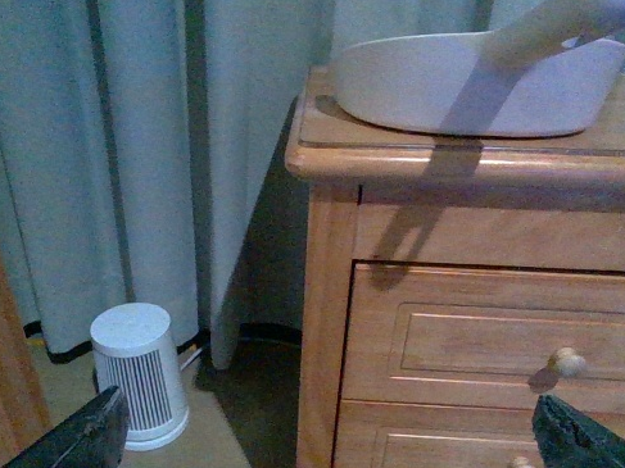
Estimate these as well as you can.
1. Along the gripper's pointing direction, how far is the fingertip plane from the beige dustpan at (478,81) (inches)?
approximately 11.8 inches
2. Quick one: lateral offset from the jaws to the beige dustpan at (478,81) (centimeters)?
right by 12.5 centimeters
